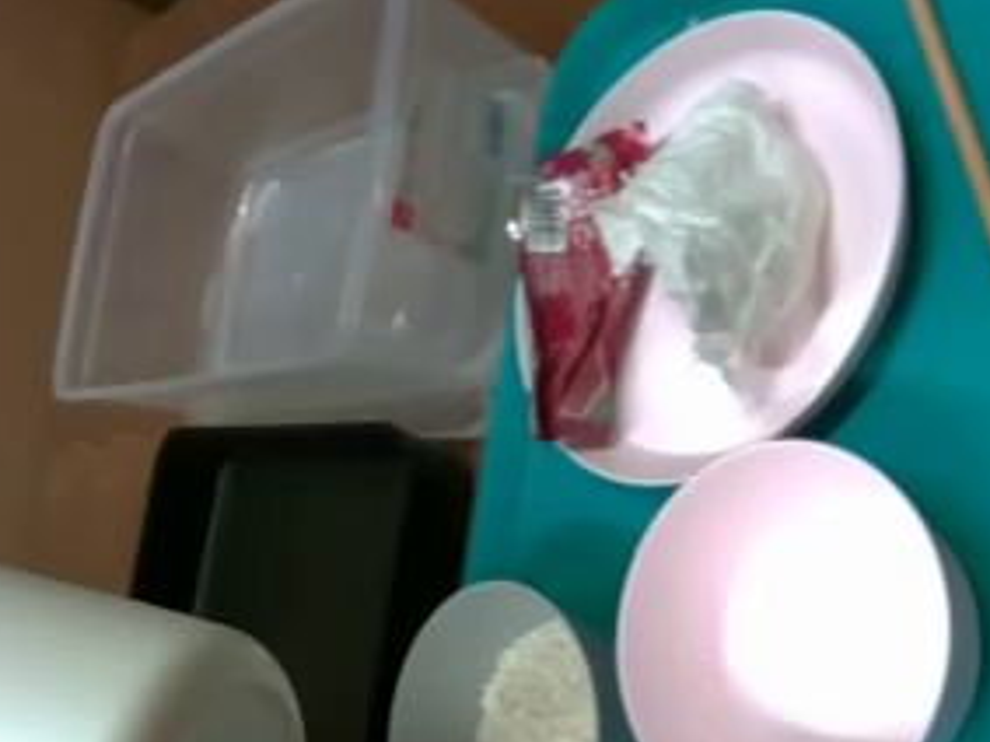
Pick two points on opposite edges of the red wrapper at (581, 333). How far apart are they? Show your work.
Physical size ≈ 12.9 cm
Opposite edges: (576, 442), (591, 142)
Apparent size = √((591 − 576)² + (442 − 142)²) = 300 px
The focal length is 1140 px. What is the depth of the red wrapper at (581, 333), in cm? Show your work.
Distance from the camera = focal length × physical size / apparent size = 1140 × 12.9 / 300 = 49.0 cm
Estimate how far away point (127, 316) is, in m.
0.704
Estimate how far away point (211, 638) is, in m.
0.156
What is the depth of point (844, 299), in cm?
39.3
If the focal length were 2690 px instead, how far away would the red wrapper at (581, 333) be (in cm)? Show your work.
Distance from the camera = focal length × physical size / apparent size = 2690 × 12.9 / 300 = 115.7 cm
